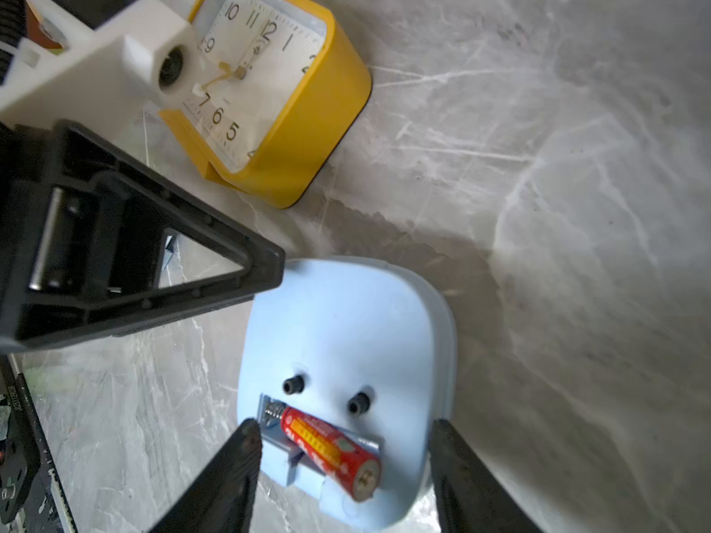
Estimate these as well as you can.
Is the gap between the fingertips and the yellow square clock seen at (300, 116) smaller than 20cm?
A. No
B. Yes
B
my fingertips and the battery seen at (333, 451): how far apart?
1.1cm
